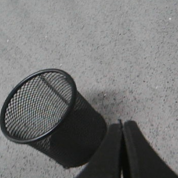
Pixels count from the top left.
I need to move sideways to line up with the bucket @ (x=47, y=115), and the move is 0.099 m to the left.
The camera is separated from the bucket @ (x=47, y=115) by 0.335 m.
